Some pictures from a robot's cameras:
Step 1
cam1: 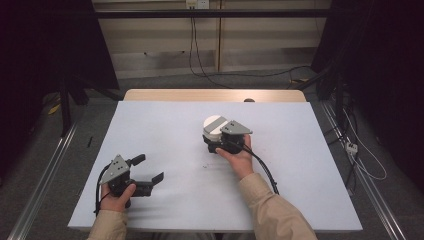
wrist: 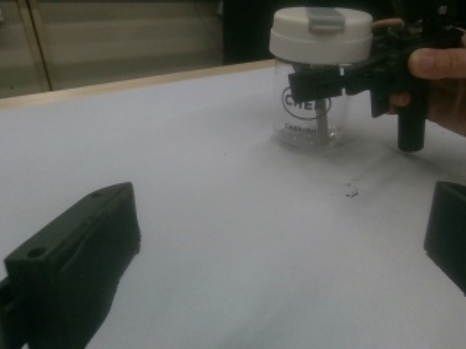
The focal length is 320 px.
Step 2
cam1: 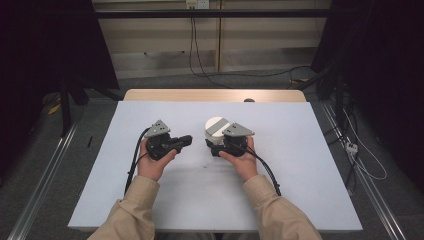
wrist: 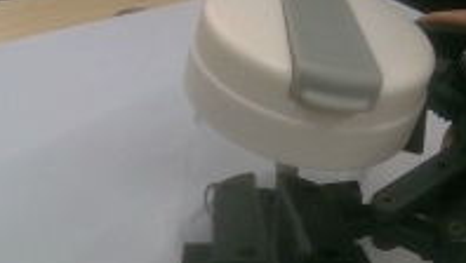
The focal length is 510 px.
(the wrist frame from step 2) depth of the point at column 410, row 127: 16.6 centimetres.
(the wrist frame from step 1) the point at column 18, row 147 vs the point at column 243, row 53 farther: The point at column 243, row 53.
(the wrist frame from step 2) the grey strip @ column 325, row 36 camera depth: 15.8 centimetres.
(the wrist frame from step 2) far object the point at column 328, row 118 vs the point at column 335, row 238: The point at column 328, row 118.
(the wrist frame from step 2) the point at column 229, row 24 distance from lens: 15.9 centimetres.
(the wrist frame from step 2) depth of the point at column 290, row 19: 16.5 centimetres.
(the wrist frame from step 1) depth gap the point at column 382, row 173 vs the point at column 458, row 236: 19.8 centimetres.
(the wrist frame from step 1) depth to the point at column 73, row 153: 28.4 centimetres.
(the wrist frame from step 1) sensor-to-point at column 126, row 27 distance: 145.1 centimetres.
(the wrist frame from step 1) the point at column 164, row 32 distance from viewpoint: 158.3 centimetres.
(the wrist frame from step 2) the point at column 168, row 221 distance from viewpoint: 24.7 centimetres.
